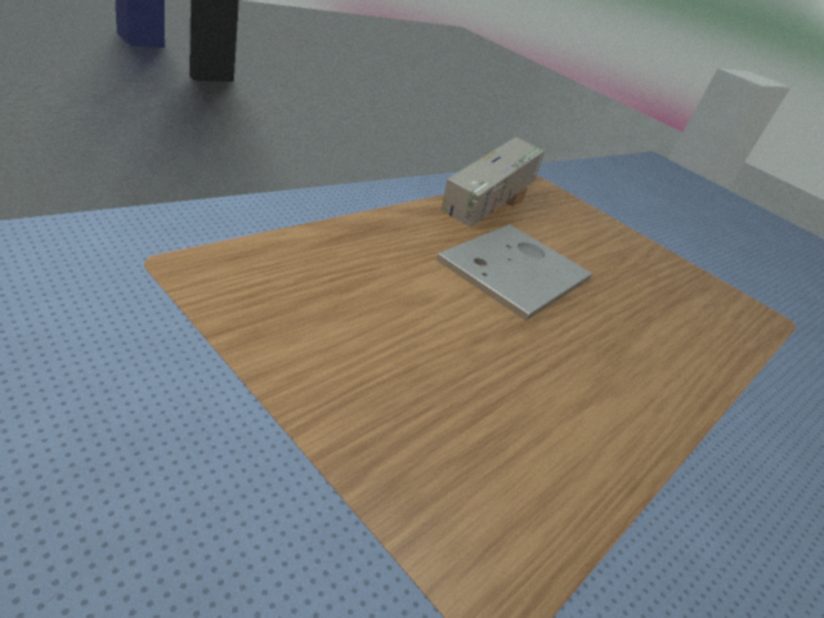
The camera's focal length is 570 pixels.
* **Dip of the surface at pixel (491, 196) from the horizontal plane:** 89°
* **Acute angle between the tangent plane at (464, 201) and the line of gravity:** 11°
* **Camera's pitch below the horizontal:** 35°
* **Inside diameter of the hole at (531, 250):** 37 millimeters
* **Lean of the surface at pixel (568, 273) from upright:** 90°
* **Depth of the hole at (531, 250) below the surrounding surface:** 6 millimeters
